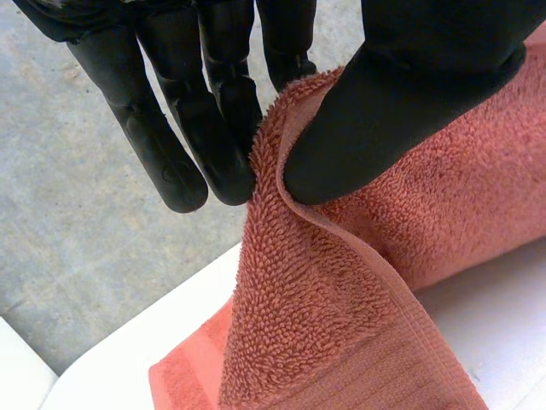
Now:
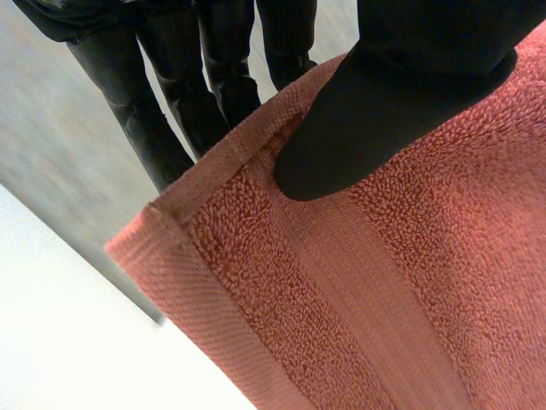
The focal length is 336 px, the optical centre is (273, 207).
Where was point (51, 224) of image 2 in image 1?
out of view
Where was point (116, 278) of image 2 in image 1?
[9, 308]
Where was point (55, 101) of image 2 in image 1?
out of view
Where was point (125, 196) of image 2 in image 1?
[39, 203]
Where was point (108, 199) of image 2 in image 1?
[16, 205]
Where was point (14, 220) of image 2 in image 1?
out of view
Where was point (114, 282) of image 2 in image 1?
[6, 314]
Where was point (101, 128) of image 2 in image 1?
[19, 117]
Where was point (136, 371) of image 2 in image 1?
out of view
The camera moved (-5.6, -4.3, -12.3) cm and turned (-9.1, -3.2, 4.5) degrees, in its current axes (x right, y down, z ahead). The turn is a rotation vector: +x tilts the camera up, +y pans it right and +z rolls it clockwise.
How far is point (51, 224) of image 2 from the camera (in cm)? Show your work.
In image 1: out of view, so can't triangulate
Depth by eye ≈ 67.0 cm
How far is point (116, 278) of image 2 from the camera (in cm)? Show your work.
In image 1: (9, 308)
Lens distortion: small
With the camera's turn undone = (9, 308) rotated by (9.1, 3.2, -4.5) degrees = (53, 267)
Parallax in x = 53 - 116 = -63 px
Pixels from centre = 53 - 273 = -220 px
Depth = (focal length · move right - pixels from centre · move ahead) / parallax = (336 · (-5.6) - (-220) · (-12.3)) / (-63) = (-1881.6 - 2706) / (-63) = -4587.6 / (-63) = 72.8 cm
